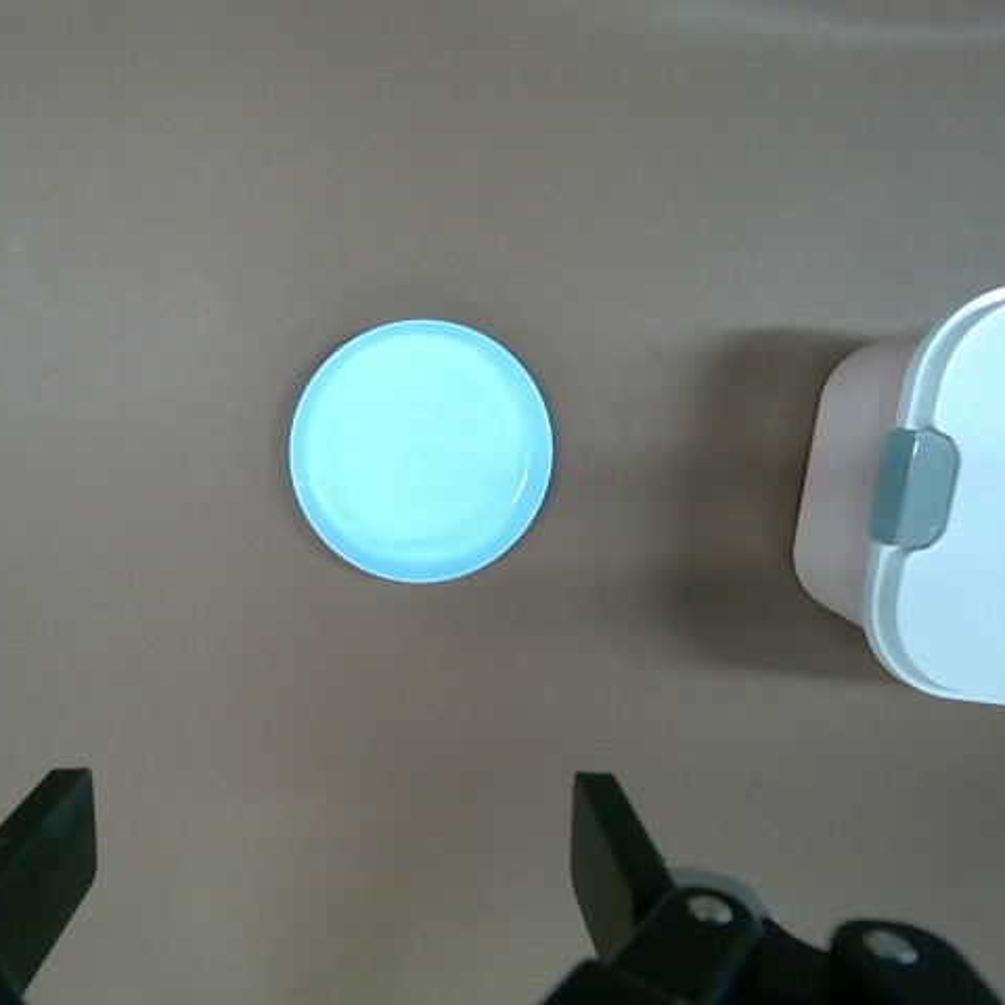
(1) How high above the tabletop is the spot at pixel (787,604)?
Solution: 0 millimeters.
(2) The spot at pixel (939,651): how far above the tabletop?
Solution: 157 millimeters.
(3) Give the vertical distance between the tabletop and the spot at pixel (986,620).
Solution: 158 millimeters.
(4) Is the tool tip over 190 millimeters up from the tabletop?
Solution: Yes.
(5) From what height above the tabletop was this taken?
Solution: 592 millimeters.
